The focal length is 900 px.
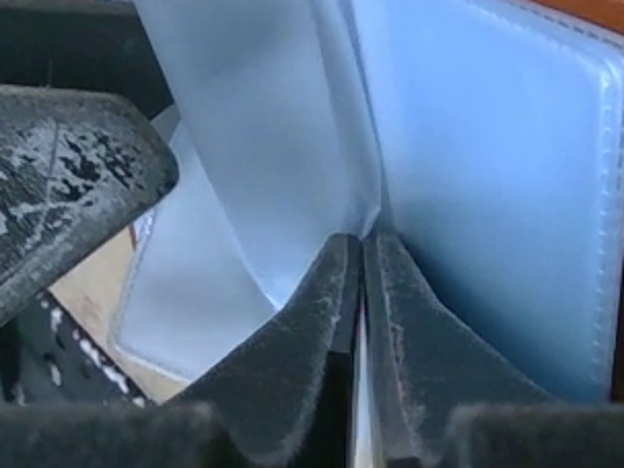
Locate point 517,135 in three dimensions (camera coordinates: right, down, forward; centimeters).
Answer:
(2.5, -1.2, 10.6)

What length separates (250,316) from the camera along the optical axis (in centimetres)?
17.4

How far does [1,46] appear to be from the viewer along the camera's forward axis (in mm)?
149

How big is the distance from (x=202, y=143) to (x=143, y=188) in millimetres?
53

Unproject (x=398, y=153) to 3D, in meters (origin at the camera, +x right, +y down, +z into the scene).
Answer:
(0.013, -0.012, 0.135)

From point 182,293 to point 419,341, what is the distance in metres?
0.088

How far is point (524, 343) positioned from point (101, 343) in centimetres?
19.8

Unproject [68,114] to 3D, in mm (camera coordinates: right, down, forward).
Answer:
(-27, -13, 101)

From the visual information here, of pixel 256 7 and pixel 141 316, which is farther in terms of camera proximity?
pixel 141 316

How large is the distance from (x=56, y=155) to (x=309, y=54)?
51 millimetres

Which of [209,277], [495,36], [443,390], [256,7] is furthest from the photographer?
[209,277]

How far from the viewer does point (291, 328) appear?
0.101 metres

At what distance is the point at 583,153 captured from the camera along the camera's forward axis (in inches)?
3.77

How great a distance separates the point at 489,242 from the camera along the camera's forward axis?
0.391 ft

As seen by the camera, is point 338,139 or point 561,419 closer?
point 561,419

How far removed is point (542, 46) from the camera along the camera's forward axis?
0.316 feet

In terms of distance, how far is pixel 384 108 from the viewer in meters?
0.134

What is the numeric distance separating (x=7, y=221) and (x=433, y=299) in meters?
0.051

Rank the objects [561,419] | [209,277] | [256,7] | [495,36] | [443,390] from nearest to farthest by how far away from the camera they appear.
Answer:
1. [561,419]
2. [443,390]
3. [495,36]
4. [256,7]
5. [209,277]

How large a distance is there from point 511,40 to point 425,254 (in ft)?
0.145

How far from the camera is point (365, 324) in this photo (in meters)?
0.124

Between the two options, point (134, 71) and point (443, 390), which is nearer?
point (443, 390)

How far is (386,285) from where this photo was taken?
115mm
